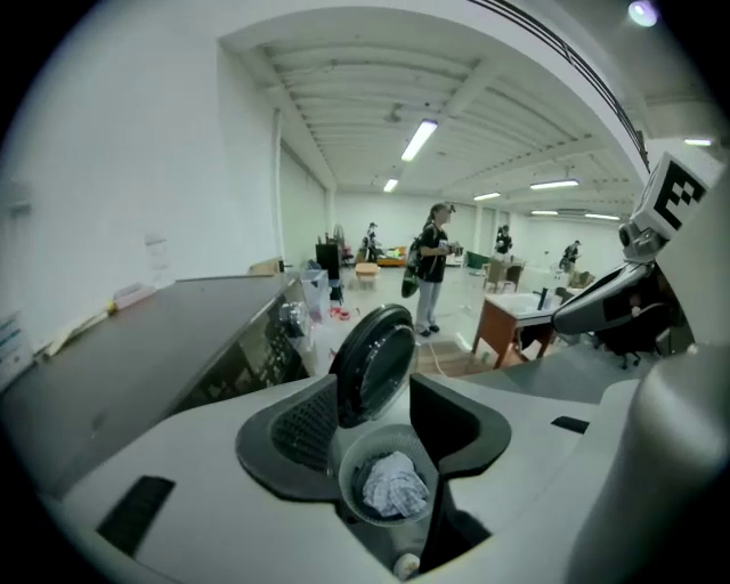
### Quick one: depth of the spot at pixel (380, 155)?
307 cm

### How far does the spot at pixel (332, 163) lie from the point of view of this shot?
350 cm

### is the spot at pixel (461, 350) closer than 280 cm to the camera
True or false?
true

### Depth estimate for the spot at pixel (426, 254), please.
175 cm

### Which object, the spot at pixel (298, 139) or the spot at pixel (362, 293), has more distance to the camera?
the spot at pixel (362, 293)

### Along the viewing direction, how far away is the spot at pixel (455, 294)?
347 cm

